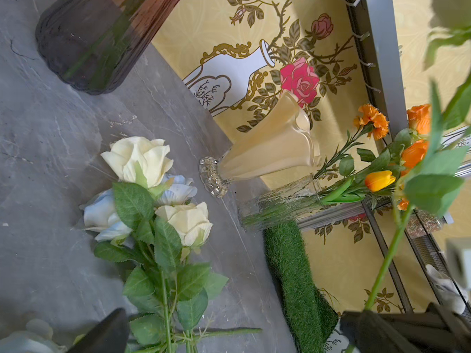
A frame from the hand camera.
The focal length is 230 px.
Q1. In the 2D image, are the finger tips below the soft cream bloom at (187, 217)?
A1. yes

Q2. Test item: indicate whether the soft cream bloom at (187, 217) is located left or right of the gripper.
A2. left

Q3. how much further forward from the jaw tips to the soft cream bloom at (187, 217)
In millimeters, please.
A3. about 187 mm

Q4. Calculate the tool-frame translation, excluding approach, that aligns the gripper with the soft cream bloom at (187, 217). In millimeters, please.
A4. 65 mm to the left, 74 mm down

